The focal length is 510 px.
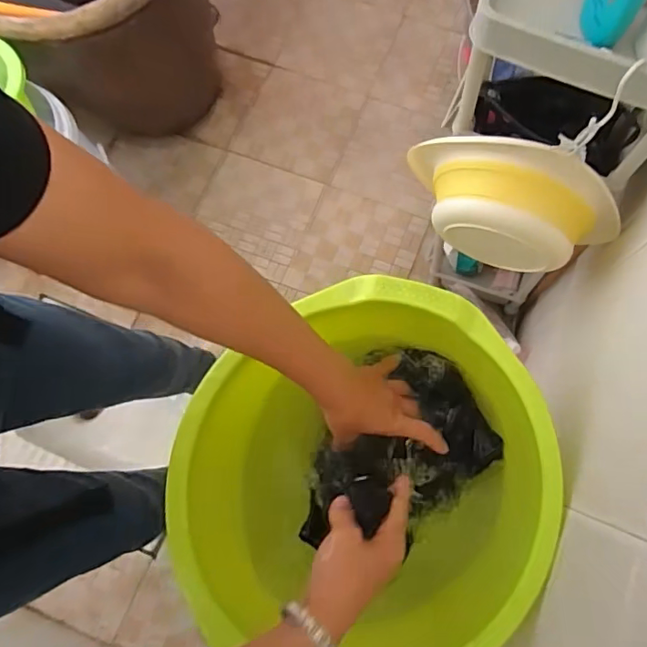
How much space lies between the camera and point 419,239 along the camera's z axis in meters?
1.508

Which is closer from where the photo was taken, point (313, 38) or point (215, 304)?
point (215, 304)

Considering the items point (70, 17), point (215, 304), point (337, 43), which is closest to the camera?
point (215, 304)

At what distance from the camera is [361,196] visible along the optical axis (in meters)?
1.549

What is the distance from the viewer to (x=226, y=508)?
727 millimetres

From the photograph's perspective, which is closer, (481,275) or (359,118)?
(481,275)

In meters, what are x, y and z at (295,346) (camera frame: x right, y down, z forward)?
(-0.021, 0.020, 0.491)

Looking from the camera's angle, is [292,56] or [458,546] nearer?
[458,546]

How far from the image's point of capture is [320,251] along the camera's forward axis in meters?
1.562

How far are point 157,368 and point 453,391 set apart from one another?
563 millimetres

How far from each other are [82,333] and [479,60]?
1427mm

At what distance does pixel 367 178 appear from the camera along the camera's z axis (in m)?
1.565

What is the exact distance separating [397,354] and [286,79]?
4.293 ft

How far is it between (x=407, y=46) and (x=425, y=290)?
1404mm

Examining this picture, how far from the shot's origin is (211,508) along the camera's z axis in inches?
28.69

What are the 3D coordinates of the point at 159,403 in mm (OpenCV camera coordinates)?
(-738, 367, 2633)

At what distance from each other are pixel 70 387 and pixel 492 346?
58.1 cm

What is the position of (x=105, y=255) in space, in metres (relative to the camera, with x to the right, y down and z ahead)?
(-0.136, -0.045, 0.361)

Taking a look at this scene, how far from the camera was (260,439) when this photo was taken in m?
0.759

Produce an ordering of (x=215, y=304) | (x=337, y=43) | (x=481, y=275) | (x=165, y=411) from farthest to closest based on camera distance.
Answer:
(x=165, y=411) → (x=337, y=43) → (x=481, y=275) → (x=215, y=304)

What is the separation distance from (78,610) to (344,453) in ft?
3.539

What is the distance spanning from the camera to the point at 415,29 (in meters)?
1.658

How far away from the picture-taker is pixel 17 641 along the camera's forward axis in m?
1.361
